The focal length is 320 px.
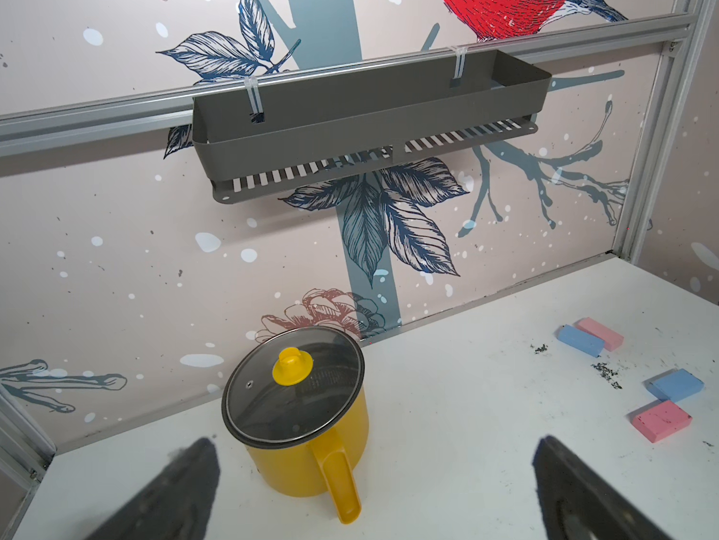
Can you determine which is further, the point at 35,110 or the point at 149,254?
the point at 149,254

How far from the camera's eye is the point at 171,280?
50.3 cm

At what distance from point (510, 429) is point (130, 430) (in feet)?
1.892

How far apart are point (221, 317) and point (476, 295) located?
19.93 inches

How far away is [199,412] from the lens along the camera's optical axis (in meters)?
0.540

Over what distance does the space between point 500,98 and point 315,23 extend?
0.255 metres

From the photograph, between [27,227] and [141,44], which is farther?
[27,227]

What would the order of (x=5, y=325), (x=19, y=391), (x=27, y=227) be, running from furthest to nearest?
(x=19, y=391), (x=5, y=325), (x=27, y=227)

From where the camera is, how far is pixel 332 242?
55.7cm

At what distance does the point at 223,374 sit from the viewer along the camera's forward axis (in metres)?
0.595

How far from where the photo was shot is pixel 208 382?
593 millimetres

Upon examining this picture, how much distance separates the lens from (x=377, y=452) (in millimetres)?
437

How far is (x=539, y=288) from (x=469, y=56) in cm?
44.3

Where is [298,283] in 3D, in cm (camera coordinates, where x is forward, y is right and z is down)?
(57.0, -10.4, 2.3)

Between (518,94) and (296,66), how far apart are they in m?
0.285

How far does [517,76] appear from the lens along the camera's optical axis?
41.4cm

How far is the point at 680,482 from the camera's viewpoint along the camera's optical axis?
349 millimetres

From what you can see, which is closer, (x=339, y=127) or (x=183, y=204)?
(x=339, y=127)

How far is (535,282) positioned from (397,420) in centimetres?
43.5

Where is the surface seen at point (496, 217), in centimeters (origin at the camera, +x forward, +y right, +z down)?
(63.2, 27.4, -9.7)

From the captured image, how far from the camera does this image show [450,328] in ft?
1.987

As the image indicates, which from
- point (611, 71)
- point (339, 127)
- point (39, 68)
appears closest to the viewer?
point (339, 127)

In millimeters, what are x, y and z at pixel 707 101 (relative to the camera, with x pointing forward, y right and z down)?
(537, 612, -276)
